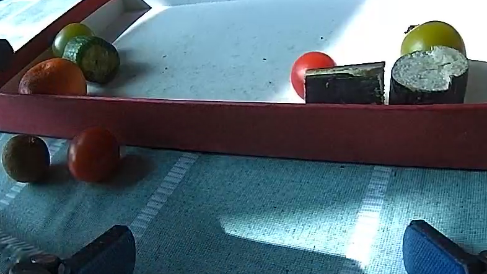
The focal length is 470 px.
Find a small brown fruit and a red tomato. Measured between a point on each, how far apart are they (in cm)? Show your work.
Small brown fruit: pixel (25, 159), depth ≈ 21.6 cm
Red tomato: pixel (93, 154), depth ≈ 21.1 cm
Difference in the image plane ≈ 4.2 cm
Depth difference = 21.6 - 21.1 = 0.5 cm
Straight-line distance = √(difference in the image plane² + depth difference²) = √(4.2² + 0.5²) = 4.2 cm
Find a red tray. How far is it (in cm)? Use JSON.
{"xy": [275, 129], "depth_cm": 19.5}
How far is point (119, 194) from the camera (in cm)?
20.9
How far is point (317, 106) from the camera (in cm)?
18.0
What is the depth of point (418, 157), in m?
0.184
